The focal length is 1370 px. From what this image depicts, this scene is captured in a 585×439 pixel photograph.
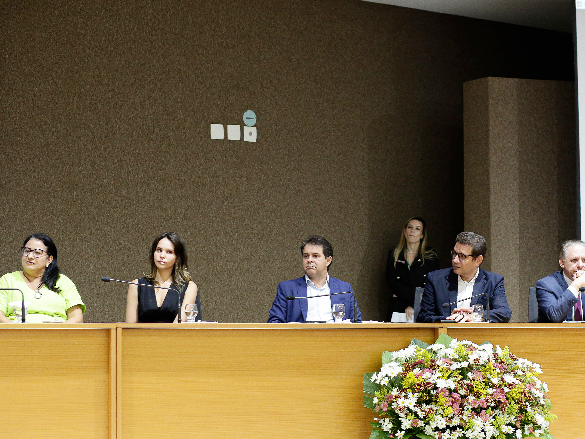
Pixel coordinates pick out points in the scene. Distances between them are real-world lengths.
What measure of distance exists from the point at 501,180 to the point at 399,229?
3.61 ft

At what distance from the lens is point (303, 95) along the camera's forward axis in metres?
10.7

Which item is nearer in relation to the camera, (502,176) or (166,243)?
(166,243)

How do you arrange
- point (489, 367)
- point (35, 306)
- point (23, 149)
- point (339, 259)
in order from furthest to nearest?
point (339, 259), point (23, 149), point (35, 306), point (489, 367)

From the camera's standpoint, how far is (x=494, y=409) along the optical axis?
4845mm

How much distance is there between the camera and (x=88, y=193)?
9.37 m

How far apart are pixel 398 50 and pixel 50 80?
3.27m

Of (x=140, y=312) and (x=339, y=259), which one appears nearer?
(x=140, y=312)

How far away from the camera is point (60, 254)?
30.2 ft

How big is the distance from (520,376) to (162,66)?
5462 millimetres

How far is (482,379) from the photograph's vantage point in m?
4.88

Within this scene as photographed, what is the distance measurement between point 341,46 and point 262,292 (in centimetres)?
212

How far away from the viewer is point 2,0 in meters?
9.05

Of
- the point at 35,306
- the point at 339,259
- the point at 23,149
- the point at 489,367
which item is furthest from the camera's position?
the point at 339,259

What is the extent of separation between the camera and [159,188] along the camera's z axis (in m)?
9.75

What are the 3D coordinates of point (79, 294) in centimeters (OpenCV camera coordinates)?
(-145, 51, 933)

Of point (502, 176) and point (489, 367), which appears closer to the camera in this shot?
point (489, 367)

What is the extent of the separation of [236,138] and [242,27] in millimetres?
849

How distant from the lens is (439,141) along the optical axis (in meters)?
11.6

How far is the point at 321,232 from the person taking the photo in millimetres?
10671

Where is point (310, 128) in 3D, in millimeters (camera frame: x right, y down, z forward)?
(140, -706, 10679)

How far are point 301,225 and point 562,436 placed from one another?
531 centimetres

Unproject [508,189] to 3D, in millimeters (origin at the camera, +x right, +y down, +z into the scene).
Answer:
(1649, -227, 10455)
